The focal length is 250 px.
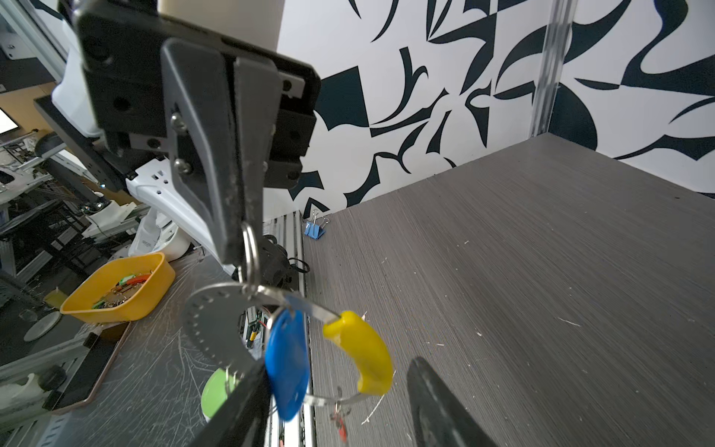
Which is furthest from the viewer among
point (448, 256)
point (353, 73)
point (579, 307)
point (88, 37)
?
point (353, 73)

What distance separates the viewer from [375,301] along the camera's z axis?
17.87 inches

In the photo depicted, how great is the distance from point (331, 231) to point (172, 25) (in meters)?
0.545

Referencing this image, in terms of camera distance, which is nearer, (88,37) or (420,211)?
(88,37)

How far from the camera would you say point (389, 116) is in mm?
649

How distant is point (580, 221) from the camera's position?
0.451m

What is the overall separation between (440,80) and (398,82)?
0.361 feet

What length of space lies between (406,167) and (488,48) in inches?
12.54

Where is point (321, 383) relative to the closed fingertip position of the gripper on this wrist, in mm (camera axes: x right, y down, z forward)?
(-27, 172, 285)

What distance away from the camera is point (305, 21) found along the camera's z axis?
0.511 m

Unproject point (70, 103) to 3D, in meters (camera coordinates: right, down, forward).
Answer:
(-0.323, -0.139, 0.301)

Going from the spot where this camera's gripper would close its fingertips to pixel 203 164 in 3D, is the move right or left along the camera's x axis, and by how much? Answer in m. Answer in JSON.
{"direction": "left", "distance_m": 0.048}

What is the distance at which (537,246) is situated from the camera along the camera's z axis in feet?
1.440

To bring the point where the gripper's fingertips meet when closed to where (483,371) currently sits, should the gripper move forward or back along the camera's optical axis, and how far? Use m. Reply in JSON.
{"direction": "forward", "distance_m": 0.237}

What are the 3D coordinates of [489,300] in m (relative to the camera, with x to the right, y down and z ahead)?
(0.236, 0.111, 0.396)

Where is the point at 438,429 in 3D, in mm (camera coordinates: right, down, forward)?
(25, 49, 65)

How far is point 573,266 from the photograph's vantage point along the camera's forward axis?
396mm

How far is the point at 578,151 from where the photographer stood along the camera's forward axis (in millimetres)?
588

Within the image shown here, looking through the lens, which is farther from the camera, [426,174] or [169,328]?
[426,174]

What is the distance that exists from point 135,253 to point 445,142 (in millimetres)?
923

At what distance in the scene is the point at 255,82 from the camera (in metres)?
0.106

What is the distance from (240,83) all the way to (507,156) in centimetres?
73.3

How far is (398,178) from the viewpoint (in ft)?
2.476

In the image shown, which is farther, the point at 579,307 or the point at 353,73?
the point at 353,73

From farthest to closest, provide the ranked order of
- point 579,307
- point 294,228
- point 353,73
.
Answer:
point 294,228 > point 353,73 > point 579,307

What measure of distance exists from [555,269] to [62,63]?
3.076ft

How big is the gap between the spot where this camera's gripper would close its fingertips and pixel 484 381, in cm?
32.6
